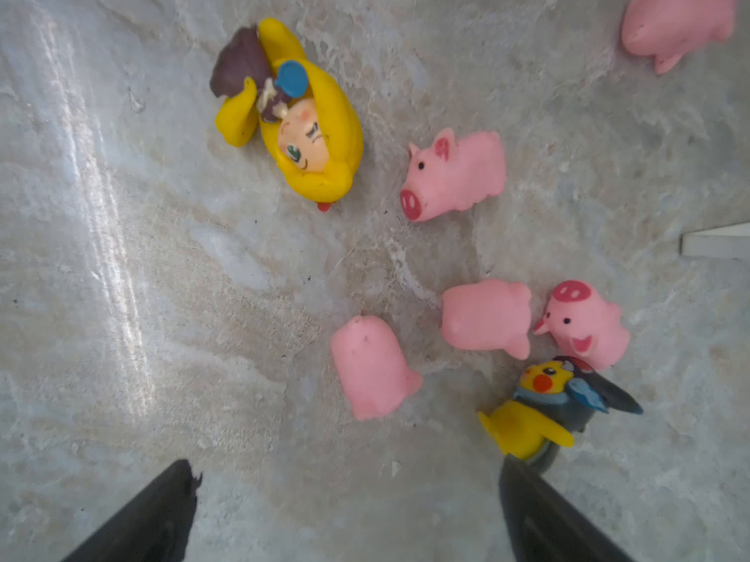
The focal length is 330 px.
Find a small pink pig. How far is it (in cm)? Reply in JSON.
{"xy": [455, 173], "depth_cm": 13.0}
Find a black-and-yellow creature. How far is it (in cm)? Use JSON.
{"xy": [561, 392], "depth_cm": 15.6}
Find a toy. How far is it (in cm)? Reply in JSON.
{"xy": [670, 20], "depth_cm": 15.3}
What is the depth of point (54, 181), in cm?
12.5
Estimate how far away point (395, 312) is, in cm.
16.6
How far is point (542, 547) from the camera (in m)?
0.079
